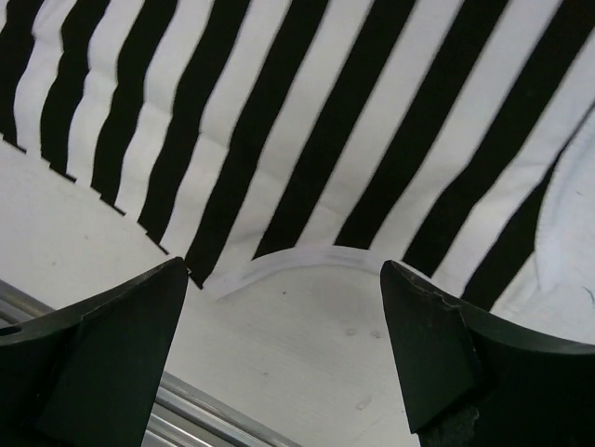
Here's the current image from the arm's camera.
How much reach is still needed along the approach axis to get level with the striped fabric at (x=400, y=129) in mm? Number only. -> 81
Is the gripper's aim off the striped fabric by no more than 30 mm? -> No
